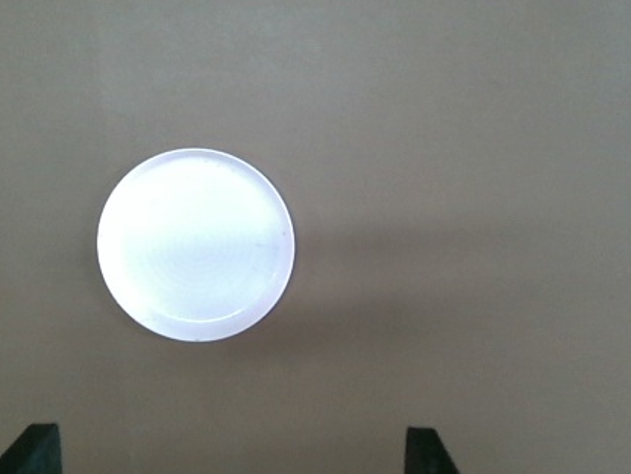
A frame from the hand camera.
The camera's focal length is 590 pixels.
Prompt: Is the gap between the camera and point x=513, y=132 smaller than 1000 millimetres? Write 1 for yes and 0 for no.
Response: 1

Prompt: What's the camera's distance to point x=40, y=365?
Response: The z-distance from the camera to point x=40, y=365 is 572 millimetres.

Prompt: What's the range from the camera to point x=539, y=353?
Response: Point x=539, y=353 is at a depth of 608 millimetres.

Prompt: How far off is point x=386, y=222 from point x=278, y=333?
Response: Straight-line distance, point x=278, y=333 to point x=386, y=222: 152 millimetres.

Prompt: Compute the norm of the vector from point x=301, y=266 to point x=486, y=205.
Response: Measured in 3D, the distance from point x=301, y=266 to point x=486, y=205 is 188 millimetres.

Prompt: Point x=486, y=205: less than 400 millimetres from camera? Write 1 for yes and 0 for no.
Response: 0

